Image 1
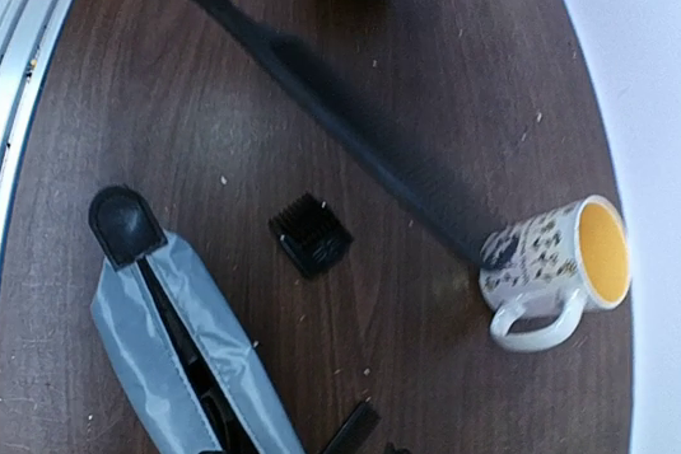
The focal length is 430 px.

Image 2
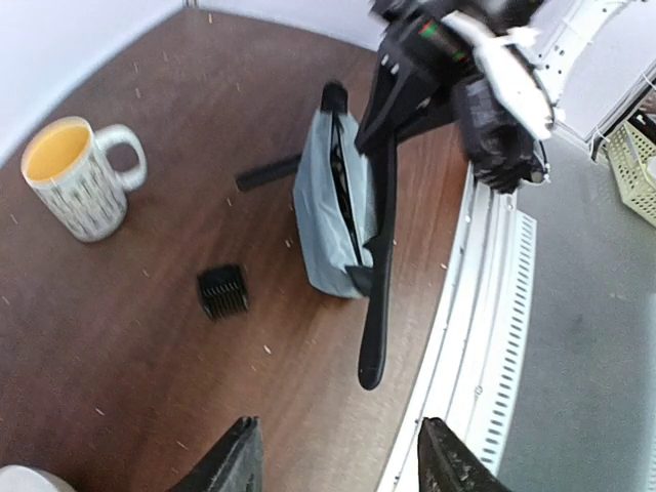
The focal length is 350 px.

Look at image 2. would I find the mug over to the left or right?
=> left
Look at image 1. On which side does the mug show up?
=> right
